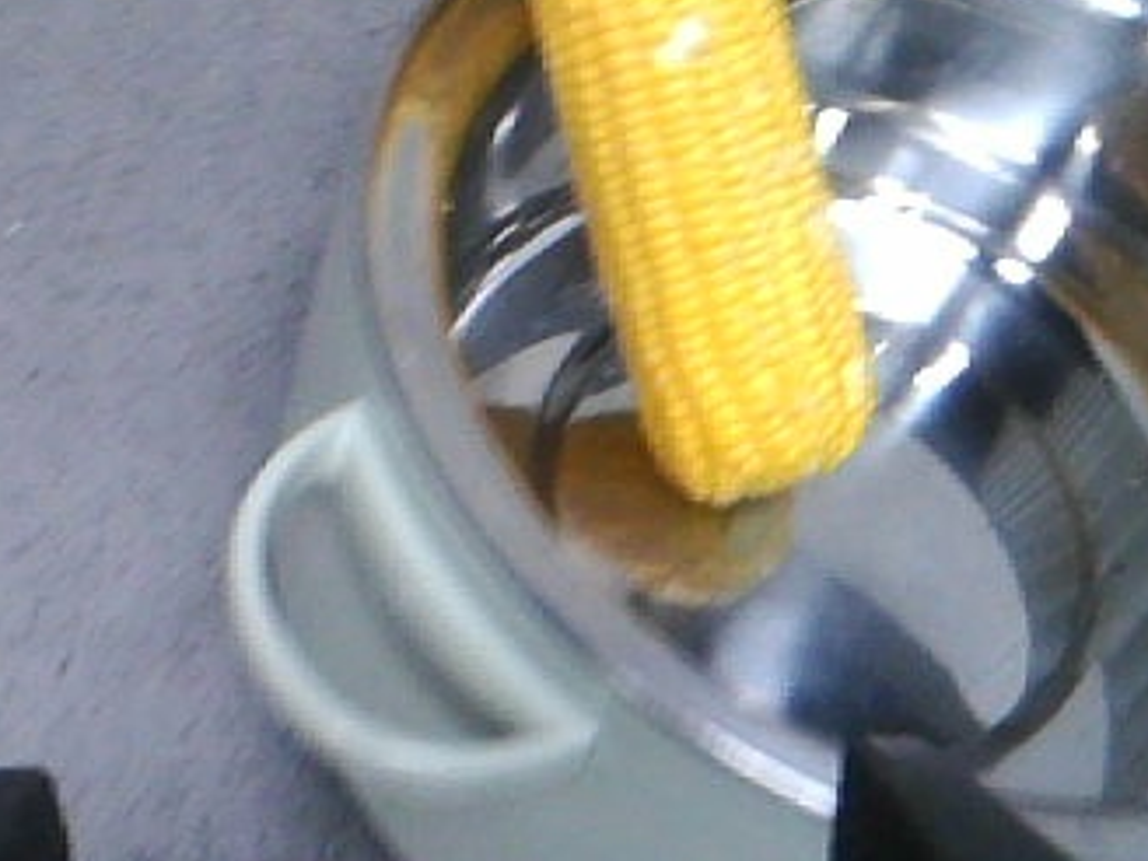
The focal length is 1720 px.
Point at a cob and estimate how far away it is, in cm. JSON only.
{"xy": [663, 19], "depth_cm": 33.0}
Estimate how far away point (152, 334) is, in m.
0.442
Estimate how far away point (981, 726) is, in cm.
39.3
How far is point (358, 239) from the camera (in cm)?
30.7
